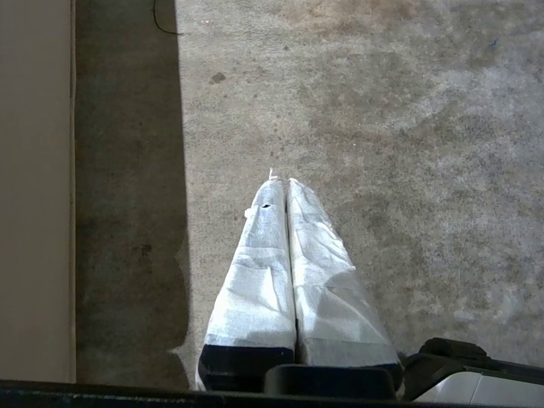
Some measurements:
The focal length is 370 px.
Query: I want the one farther from the camera, the surface at <429, 326> or the surface at <69, 352>.
Result: surface at <429, 326>
Query: Give the range difference of the surface at <386, 278> relative to the surface at <7, 95>. Use centimetres. Number only.
Result: 34.7
Query: Depth to the surface at <113, 237>, please. Use centimetres. Number only.
Result: 61.0
Query: How far apart, point to point, are the surface at <429, 326> and the surface at <113, 237>? Use centimetres. Number only.
Result: 56.4
Query: What distance separates the surface at <488, 171> from the camera? Use centimetres. Number only.
Result: 70.4
